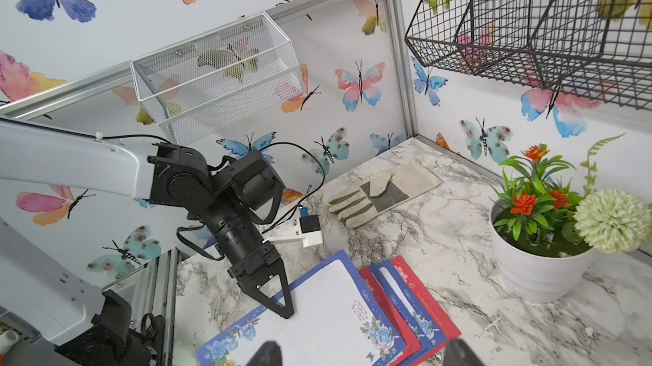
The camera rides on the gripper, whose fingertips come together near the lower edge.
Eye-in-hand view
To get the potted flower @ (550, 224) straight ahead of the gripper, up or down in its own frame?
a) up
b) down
b
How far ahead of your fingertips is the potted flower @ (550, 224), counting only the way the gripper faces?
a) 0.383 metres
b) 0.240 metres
b
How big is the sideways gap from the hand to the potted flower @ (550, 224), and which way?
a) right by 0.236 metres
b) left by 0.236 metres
a
